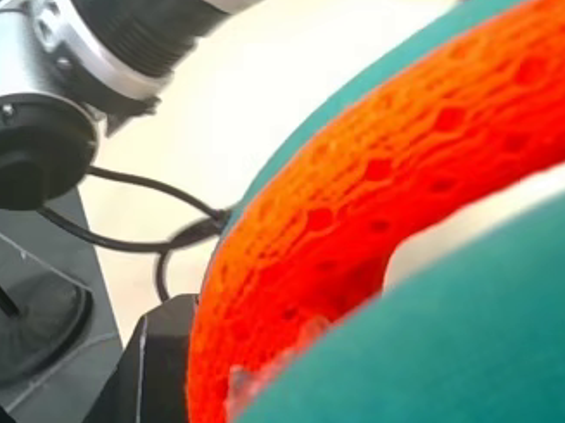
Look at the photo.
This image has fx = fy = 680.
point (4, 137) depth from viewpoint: 0.258 m
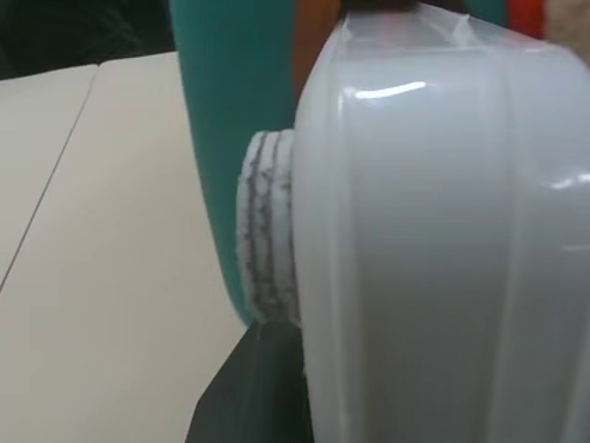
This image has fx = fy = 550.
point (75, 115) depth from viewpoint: 0.572 m
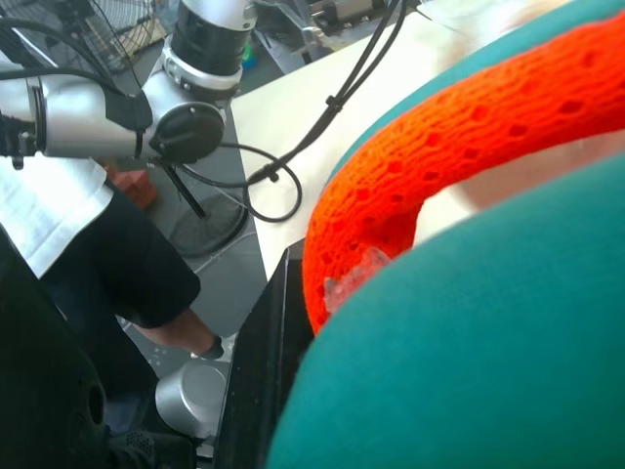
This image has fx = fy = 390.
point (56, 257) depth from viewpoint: 0.538 m
